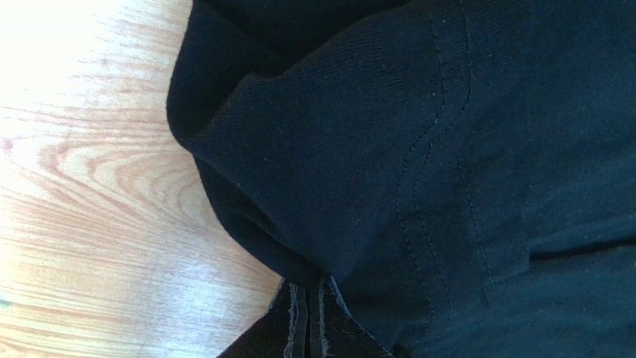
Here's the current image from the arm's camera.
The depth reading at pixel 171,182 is 14.6 centimeters.
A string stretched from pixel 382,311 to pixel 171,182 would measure 9.3 centimeters.
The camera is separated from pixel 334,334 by 9.4 centimeters.
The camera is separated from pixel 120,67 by 12.4 centimeters.
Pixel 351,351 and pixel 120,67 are 8.6 centimeters apart.
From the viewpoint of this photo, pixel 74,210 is 14.5 centimeters away.
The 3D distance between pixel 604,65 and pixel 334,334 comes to 11.5 centimeters.
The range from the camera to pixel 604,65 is 15.0 centimeters.
